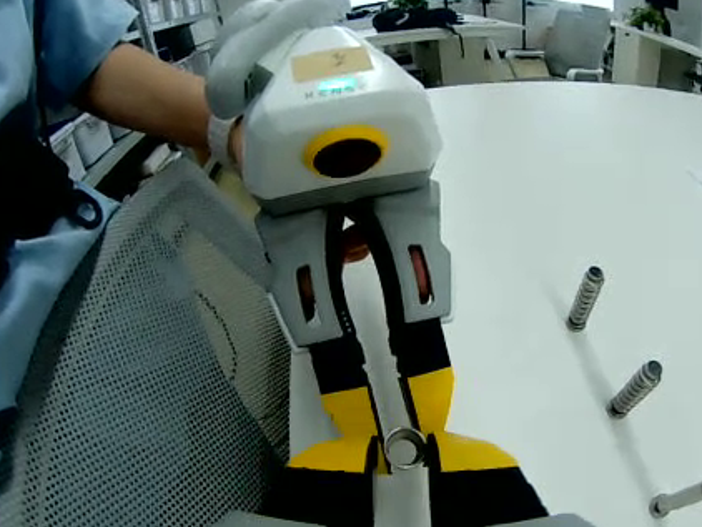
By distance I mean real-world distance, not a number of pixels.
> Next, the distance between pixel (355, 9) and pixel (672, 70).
372.0 centimetres
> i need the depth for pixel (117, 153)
136.8 centimetres
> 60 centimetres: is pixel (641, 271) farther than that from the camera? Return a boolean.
false
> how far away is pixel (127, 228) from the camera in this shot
22.8 centimetres
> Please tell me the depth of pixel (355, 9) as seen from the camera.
344.4 centimetres
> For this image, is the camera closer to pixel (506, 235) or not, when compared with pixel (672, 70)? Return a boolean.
true
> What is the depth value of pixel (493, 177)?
40.0 centimetres
